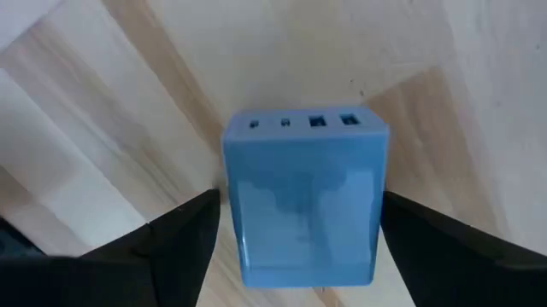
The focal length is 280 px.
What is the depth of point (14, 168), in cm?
10.3
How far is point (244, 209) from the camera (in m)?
0.079
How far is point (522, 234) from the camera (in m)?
0.110
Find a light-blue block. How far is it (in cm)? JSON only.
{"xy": [303, 200], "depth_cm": 7.8}
